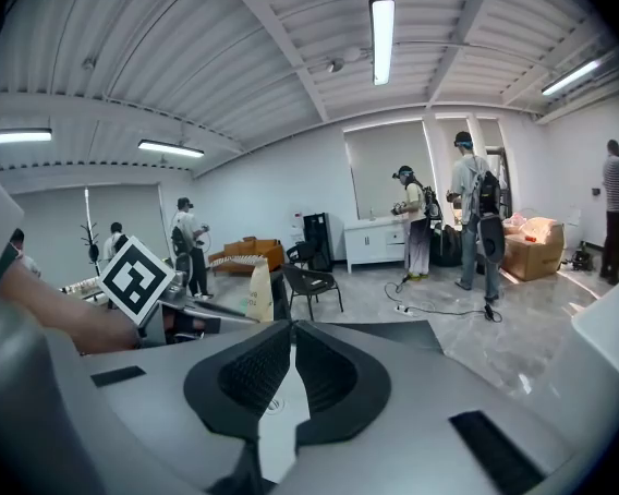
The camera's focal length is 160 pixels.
Query: Checking: how far is pixel x=322, y=221 from my camera right now? A rough figure will do.
Result: 9 ft.
Query: Pixel x=178, y=108 and pixel x=230, y=208: which one is nearer to the camera?
Result: Pixel x=178, y=108.
Query: is pixel x=288, y=100 nearer to camera compared to pixel x=240, y=186
Yes or no?
Result: Yes.
Query: What's the as-the-crow-flies distance from pixel x=322, y=221 to pixel x=390, y=157? A rough figure will do.
Result: 6 ft.
Query: How far is pixel x=390, y=157 beyond pixel x=266, y=105 as seen from the camera? A rough figure will do.
Result: 2 ft.
